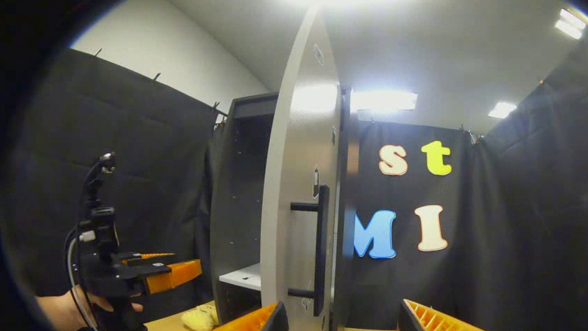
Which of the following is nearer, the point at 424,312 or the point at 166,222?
the point at 424,312

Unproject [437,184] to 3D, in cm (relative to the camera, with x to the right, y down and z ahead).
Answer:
(77.0, 9.1, 102.4)

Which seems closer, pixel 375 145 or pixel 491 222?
pixel 491 222

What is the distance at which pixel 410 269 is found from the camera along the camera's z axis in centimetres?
83.9

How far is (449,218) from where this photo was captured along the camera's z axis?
2.949ft

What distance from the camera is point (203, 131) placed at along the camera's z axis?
5.684ft

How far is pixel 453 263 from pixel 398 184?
0.566 meters

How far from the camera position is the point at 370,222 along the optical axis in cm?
104.2

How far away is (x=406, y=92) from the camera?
2.402 m

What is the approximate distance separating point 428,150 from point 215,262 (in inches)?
49.77

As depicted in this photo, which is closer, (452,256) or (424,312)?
(424,312)

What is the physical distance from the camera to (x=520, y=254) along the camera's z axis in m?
0.432

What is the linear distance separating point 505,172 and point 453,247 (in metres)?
0.503

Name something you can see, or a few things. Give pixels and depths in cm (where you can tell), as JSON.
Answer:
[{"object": "yellow plush toy", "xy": [200, 321], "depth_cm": 56.8}, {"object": "door", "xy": [299, 178]}]

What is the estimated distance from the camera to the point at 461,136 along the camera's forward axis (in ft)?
3.746

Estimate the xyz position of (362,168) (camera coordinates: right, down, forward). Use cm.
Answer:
(38.3, 1.7, 121.1)

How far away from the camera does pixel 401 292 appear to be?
79.1 cm

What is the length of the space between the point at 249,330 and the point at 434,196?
1.184 meters
